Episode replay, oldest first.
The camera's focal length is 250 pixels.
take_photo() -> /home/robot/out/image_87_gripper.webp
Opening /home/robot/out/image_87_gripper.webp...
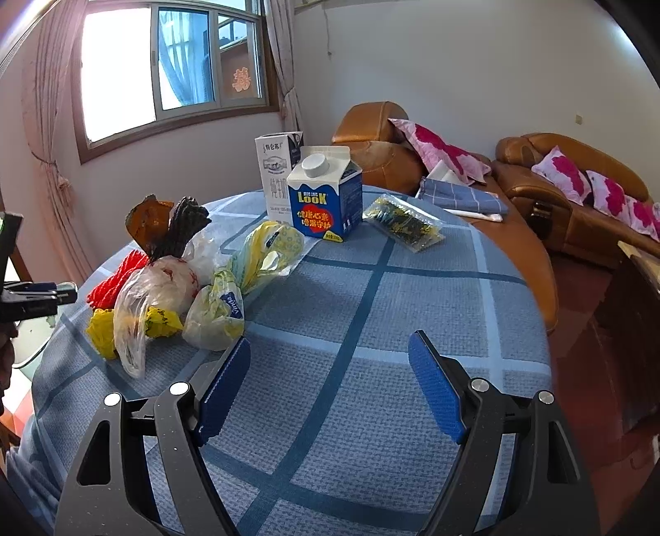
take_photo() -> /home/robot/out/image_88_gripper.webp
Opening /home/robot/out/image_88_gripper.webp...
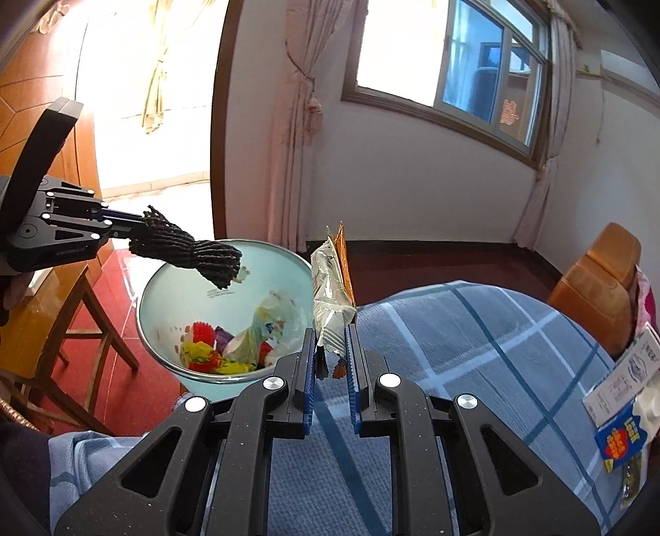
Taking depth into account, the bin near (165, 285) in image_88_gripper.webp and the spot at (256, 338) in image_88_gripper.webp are 15.4cm apart.
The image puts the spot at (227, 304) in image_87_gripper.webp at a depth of 18.3cm.
